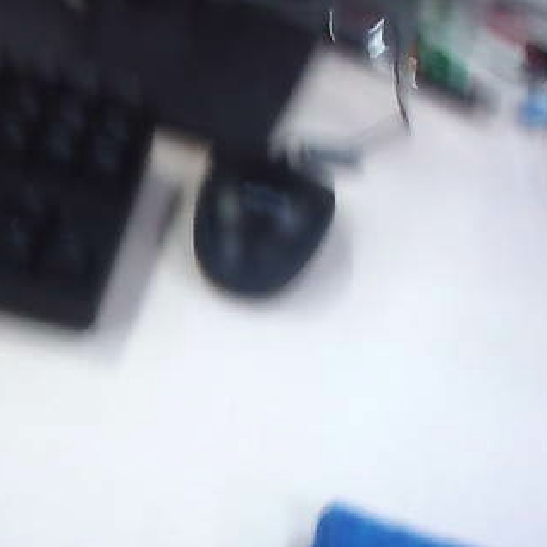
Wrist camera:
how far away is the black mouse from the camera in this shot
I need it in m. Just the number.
0.327
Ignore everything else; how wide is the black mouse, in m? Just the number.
0.055
